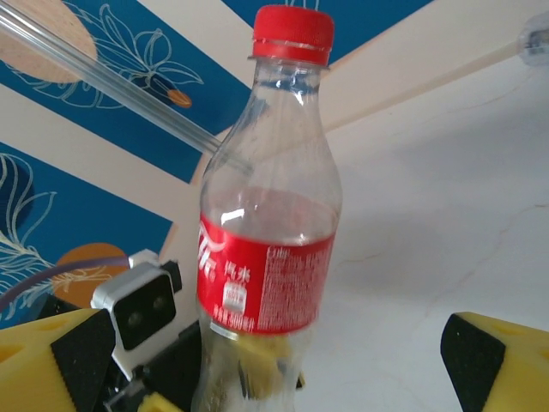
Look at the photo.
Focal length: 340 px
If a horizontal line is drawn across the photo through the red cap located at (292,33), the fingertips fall below it.
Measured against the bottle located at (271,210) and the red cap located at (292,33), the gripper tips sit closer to the bottle.
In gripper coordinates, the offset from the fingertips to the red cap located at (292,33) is 0.5 cm to the right, 7.3 cm up and 6.5 cm forward.
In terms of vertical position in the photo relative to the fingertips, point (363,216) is further up.
